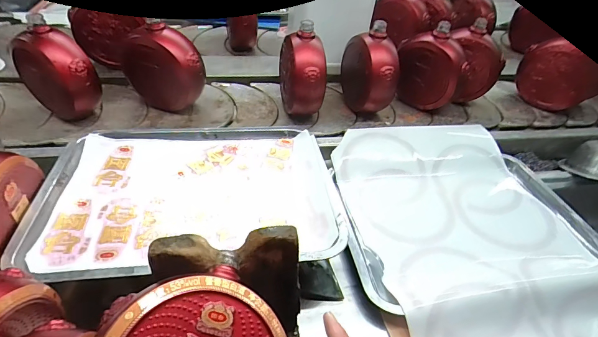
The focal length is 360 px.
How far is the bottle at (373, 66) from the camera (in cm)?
65.4
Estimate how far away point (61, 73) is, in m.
0.531
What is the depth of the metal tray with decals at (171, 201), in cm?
44.9
